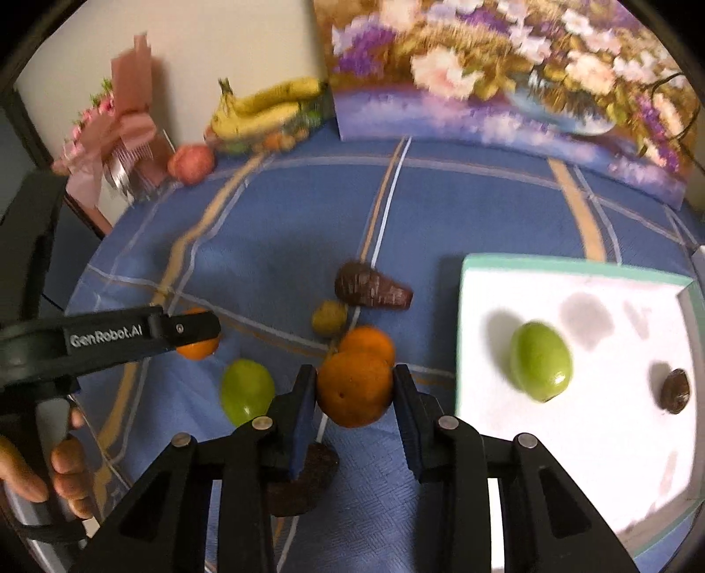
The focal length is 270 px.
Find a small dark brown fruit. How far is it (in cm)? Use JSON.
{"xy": [361, 285], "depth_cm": 17.4}
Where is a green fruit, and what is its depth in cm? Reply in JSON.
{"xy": [539, 357], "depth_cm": 11.6}
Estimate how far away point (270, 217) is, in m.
0.265
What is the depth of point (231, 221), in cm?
28.0
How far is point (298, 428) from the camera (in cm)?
7.4
